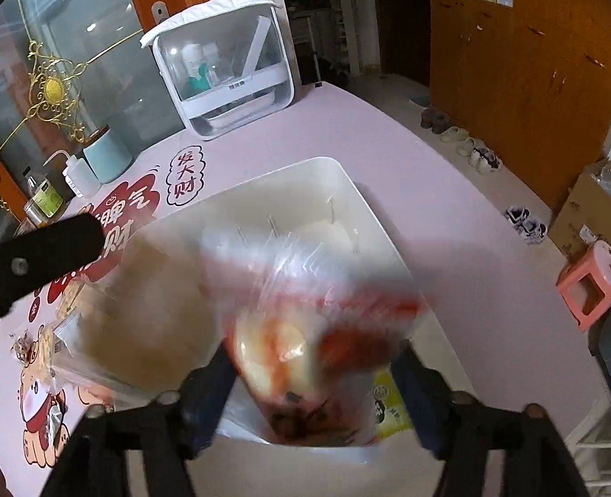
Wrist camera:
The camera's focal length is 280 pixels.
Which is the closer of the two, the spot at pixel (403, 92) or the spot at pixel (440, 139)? The spot at pixel (440, 139).
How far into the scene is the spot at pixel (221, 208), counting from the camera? 27.5 cm.
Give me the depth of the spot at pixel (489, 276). 24.5 cm.
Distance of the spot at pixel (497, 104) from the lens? 119.0 cm.
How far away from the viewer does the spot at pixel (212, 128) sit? 52.3 cm.
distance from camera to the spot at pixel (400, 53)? 227.9 cm.
